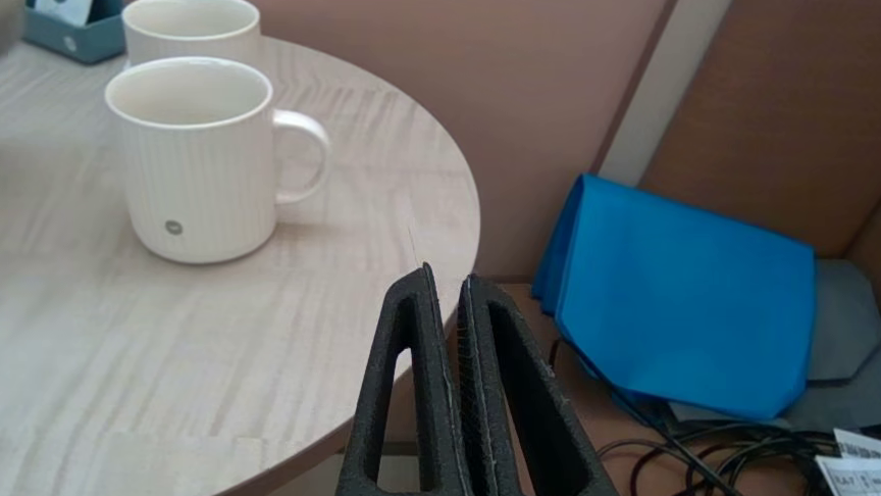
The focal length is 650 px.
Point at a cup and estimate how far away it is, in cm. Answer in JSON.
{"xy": [216, 150], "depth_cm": 35.9}
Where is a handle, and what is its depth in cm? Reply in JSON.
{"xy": [289, 119], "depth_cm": 39.2}
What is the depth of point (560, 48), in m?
0.772
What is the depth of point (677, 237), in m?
0.775
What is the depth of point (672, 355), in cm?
73.7
